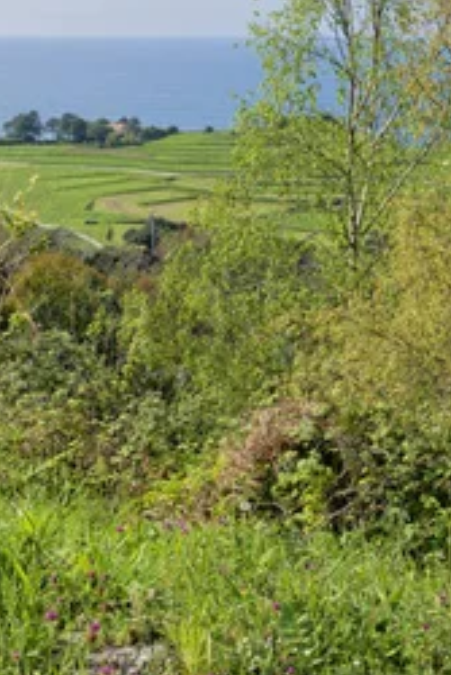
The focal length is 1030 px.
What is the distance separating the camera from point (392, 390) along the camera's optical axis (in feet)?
32.5

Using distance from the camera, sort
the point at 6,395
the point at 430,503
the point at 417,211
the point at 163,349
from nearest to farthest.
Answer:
1. the point at 430,503
2. the point at 6,395
3. the point at 417,211
4. the point at 163,349

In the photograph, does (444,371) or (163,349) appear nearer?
(444,371)

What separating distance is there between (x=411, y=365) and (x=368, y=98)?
10.8 meters

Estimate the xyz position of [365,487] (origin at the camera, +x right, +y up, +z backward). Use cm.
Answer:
(85, -90, -617)

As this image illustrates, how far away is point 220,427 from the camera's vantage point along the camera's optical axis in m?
8.30

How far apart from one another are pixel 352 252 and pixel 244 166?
9.30 feet

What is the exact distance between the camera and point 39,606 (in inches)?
173

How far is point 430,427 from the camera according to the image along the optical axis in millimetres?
6599

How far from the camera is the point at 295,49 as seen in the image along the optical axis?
20119 millimetres

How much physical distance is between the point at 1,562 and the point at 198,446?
11.0 ft

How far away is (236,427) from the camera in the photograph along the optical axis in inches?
306

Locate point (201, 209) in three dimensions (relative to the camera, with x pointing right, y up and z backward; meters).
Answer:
(-0.49, 2.69, -21.50)

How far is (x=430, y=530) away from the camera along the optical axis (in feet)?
18.9

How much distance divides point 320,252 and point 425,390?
418 inches

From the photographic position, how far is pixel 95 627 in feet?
13.4

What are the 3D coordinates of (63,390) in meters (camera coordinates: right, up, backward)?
(-1.22, -0.39, -7.94)

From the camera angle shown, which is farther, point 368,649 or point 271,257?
point 271,257

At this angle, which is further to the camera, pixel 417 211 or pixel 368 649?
pixel 417 211

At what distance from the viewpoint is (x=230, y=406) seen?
12131 millimetres

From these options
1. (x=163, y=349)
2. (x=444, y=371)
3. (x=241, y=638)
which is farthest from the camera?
(x=163, y=349)

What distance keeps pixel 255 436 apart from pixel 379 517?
0.98 meters

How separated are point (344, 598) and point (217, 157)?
235 ft
